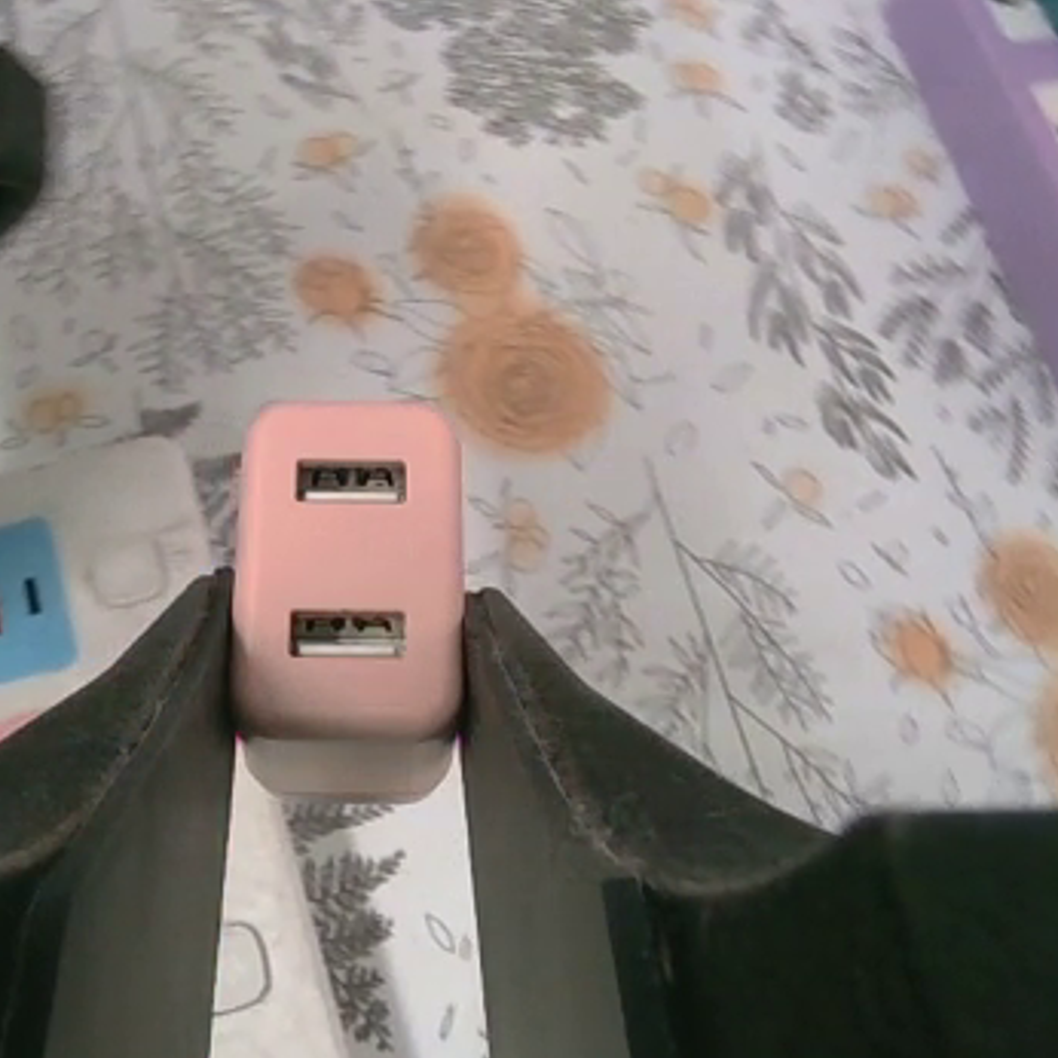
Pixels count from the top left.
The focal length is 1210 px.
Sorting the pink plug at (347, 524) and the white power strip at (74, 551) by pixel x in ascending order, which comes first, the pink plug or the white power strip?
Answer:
the white power strip
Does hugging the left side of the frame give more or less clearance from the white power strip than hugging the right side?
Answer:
less
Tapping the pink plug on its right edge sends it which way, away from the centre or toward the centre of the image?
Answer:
away from the centre
